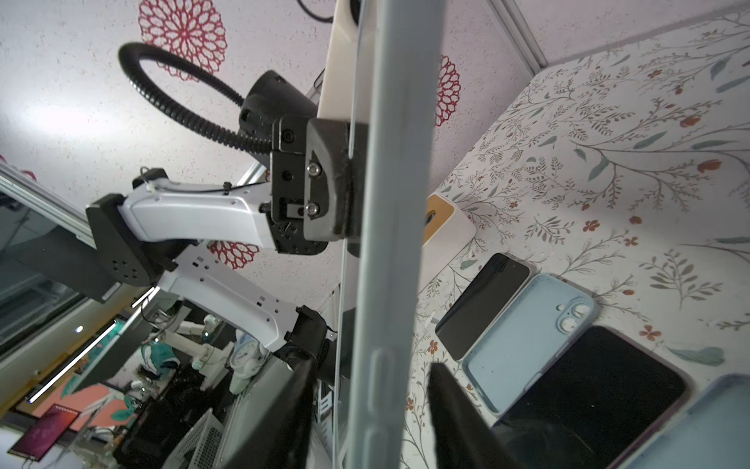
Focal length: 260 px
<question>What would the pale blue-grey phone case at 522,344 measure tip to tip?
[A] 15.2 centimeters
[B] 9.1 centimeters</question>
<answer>[A] 15.2 centimeters</answer>
